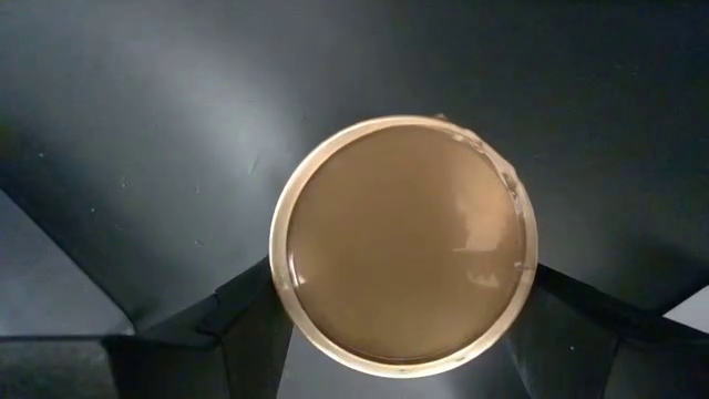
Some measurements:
In terms of distance from the camera, does the spot at pixel [421, 272] exceed the spot at pixel [555, 169]? True or false?
False
For this image, determine the depth of the spot at pixel [571, 370]. [cm]
About 7 cm
From this vantage point, how far off is the spot at pixel [290, 118] (cm)?
About 19 cm
What is the Euclidean distance between the spot at pixel [16, 122] and the spot at pixel [421, 272] (cm)?
About 24 cm
Answer this for the image: the spot at pixel [16, 122] closer to the camera than the spot at pixel [466, 278]? True or false?
False
is the camera less than 10 cm away from the spot at pixel [72, 288]
True or false?
False
